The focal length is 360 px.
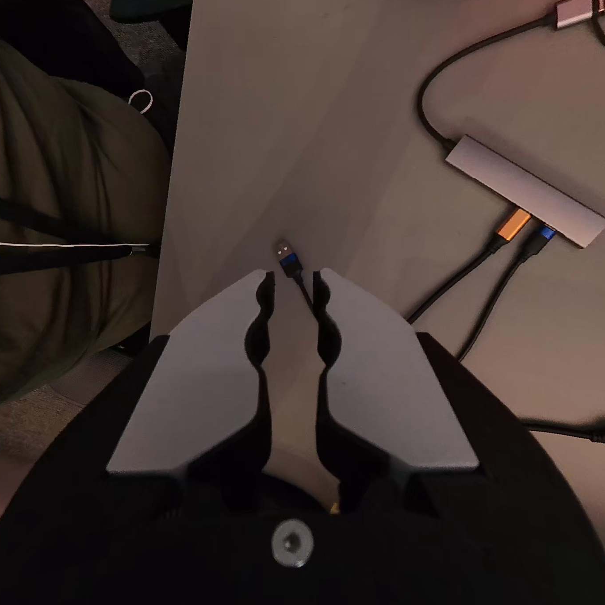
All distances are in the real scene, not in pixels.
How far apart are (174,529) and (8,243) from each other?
1.099 ft

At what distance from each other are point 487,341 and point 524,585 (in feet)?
0.73

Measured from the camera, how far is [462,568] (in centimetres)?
4.9

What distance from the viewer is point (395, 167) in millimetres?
267

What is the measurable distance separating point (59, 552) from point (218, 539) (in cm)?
2.4

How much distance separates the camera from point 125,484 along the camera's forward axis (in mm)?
62

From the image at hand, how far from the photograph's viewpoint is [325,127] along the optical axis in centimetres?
28.5

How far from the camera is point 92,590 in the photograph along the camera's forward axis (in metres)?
0.05

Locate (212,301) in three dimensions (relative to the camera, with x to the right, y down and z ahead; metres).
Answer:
(-0.028, -0.001, 0.109)

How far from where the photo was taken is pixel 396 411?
0.07 meters

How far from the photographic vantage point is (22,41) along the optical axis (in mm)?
499

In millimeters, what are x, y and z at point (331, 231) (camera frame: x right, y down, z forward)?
(23, -57, 282)

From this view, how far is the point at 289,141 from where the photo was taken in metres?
0.29

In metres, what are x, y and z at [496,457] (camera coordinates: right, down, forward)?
(0.036, 0.028, 0.067)

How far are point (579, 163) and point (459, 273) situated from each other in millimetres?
101

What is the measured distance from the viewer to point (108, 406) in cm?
7.6
